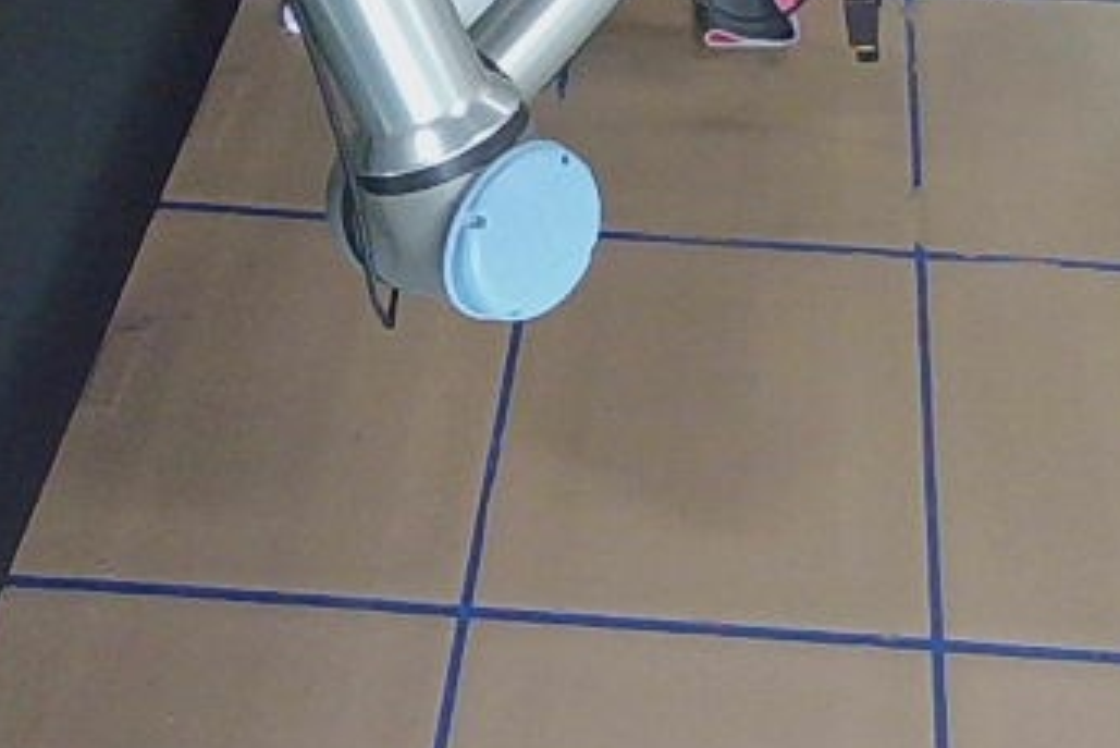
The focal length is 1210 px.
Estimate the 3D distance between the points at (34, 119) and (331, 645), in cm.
60.0
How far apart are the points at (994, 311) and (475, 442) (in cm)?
52.1
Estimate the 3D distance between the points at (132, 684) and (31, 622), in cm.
11.3
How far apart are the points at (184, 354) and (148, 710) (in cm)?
34.0
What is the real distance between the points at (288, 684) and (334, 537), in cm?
12.9
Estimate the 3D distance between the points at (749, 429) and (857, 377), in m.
0.119
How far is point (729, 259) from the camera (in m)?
1.234
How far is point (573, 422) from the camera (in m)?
1.125
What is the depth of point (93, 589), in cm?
103.3
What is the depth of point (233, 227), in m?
1.259
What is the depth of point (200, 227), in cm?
125.7
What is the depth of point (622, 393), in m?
1.147
